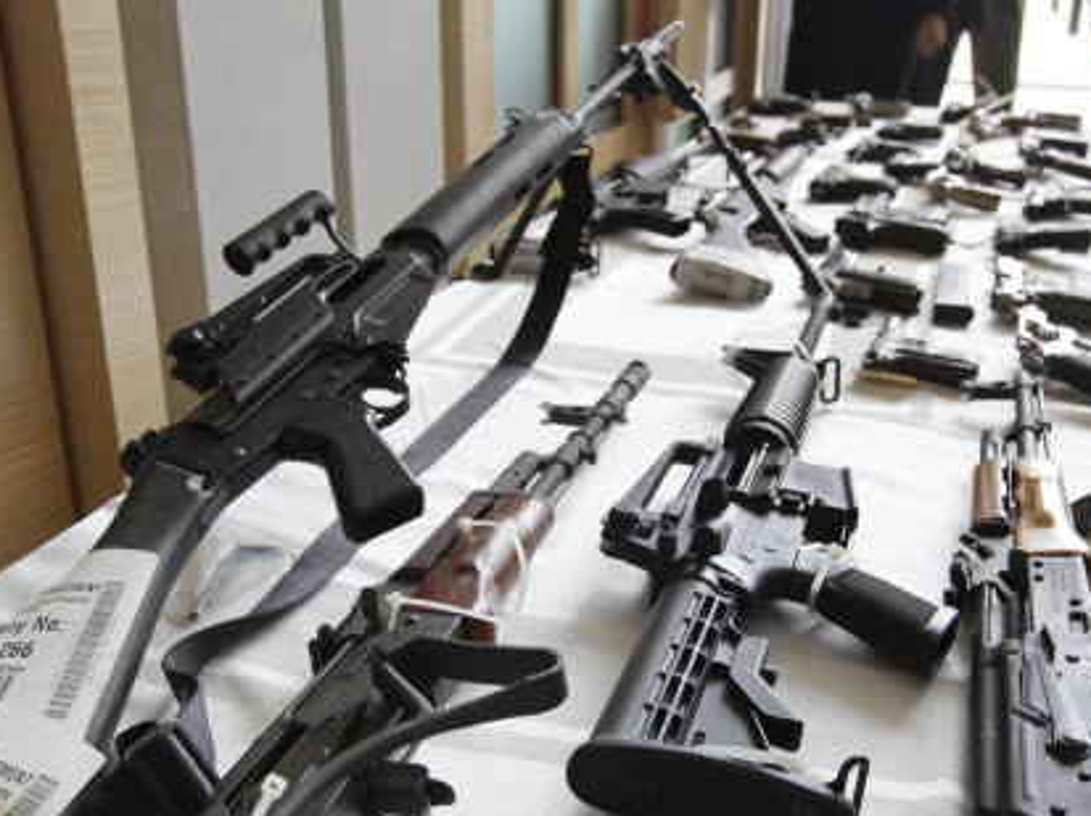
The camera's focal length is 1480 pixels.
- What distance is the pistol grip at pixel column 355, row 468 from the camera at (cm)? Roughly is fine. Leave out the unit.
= 114
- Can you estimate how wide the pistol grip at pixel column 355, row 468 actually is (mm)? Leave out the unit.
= 51
